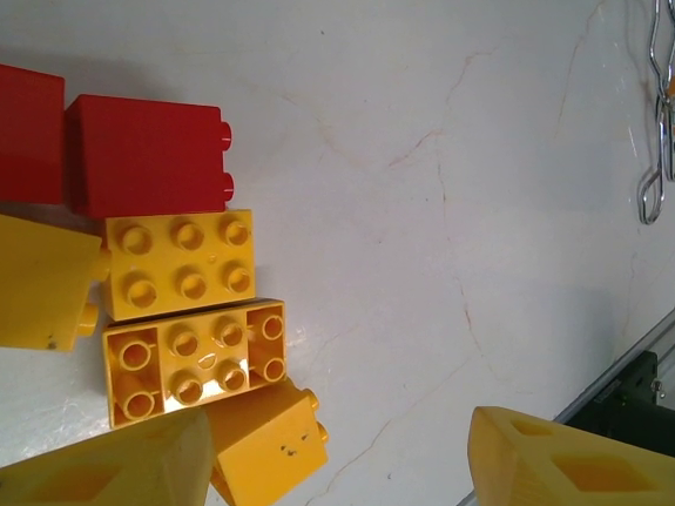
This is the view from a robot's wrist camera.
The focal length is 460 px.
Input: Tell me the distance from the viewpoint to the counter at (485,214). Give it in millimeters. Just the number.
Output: 275
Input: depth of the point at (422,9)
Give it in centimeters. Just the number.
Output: 22.8
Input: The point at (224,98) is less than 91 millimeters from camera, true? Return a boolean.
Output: False
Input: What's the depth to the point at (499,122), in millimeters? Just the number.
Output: 275
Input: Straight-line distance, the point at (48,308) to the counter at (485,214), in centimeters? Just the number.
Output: 23.0
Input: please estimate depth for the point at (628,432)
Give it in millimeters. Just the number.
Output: 375
